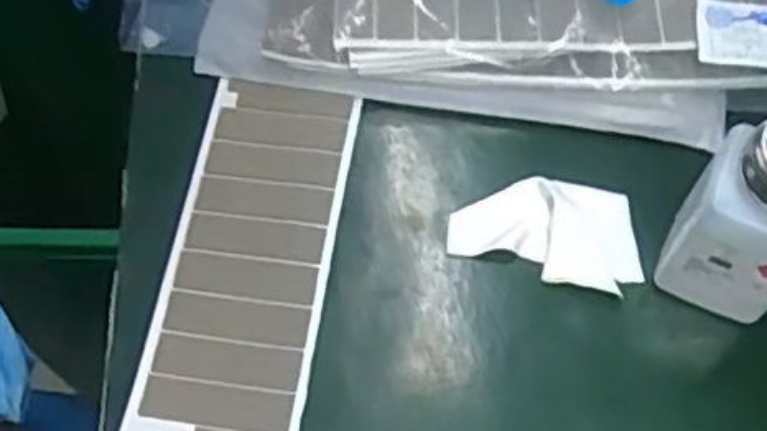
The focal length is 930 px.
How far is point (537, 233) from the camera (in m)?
0.458
